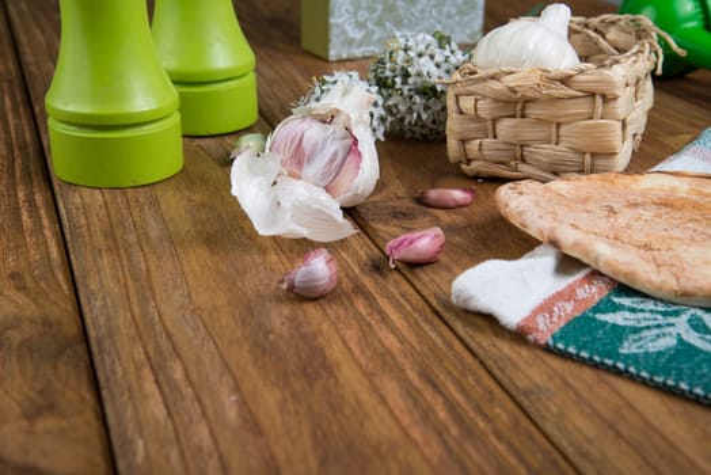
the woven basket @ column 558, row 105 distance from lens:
76 cm.
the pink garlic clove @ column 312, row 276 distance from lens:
67 cm.
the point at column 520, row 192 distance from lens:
72 cm.
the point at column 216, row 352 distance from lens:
63 cm.
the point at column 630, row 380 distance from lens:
62 cm.
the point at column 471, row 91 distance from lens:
78 cm.
